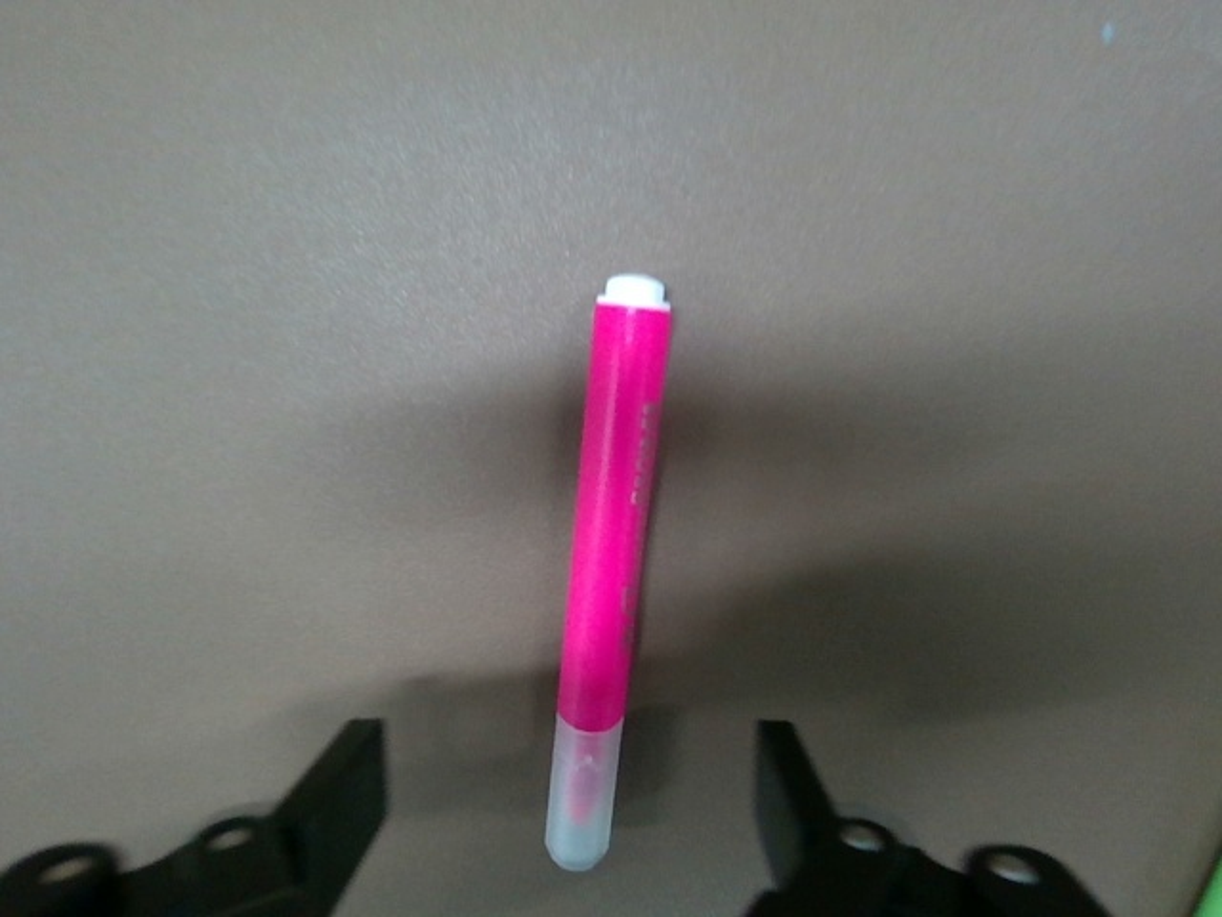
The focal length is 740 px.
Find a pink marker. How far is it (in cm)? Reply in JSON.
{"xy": [631, 342], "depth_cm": 14.5}
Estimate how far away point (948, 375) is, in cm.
16.0
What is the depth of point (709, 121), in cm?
15.0
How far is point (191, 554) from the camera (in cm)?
16.7
